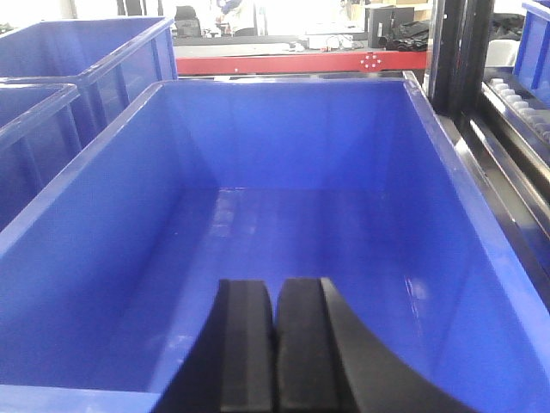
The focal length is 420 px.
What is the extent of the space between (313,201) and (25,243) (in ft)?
1.26

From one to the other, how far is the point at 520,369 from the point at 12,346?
0.32 m

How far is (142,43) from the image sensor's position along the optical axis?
32.55 inches

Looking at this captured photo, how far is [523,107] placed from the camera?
875 millimetres

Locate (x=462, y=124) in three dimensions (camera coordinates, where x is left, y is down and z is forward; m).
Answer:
(-0.377, -0.136, 0.858)

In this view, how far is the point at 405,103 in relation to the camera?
1.756 ft

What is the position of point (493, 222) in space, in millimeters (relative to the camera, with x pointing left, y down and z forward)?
(-154, 21, 302)

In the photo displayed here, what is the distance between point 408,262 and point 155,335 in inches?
11.14

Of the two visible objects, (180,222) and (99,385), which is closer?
(99,385)

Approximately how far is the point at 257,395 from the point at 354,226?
504mm

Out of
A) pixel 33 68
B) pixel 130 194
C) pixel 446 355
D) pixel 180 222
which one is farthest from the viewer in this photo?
pixel 33 68

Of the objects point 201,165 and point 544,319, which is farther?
point 201,165

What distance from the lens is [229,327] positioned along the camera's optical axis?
9.1cm

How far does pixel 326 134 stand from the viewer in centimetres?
60.3

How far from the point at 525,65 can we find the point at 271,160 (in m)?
0.66

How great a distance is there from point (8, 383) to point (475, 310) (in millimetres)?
323

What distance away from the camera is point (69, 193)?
0.37m

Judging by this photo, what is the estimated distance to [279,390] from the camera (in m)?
0.07

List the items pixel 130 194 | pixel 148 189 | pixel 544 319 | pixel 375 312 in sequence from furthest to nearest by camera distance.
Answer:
pixel 148 189 > pixel 130 194 > pixel 375 312 > pixel 544 319

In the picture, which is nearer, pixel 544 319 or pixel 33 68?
pixel 544 319

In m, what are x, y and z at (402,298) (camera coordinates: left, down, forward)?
(-0.136, 0.113, 0.452)

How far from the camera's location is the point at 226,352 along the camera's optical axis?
83 mm

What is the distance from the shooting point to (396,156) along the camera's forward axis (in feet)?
1.85
